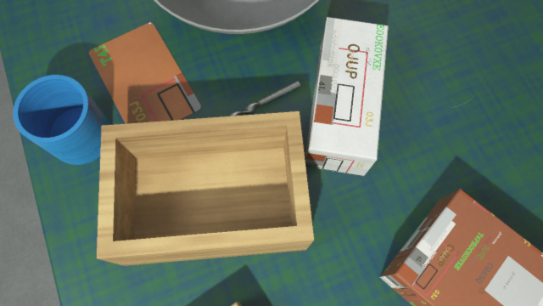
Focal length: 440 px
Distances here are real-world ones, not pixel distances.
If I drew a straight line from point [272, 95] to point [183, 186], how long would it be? 9 cm
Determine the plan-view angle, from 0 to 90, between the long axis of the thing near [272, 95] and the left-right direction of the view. 30°
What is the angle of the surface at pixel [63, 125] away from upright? 90°
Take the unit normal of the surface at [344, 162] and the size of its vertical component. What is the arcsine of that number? 0°
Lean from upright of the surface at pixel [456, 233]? 90°
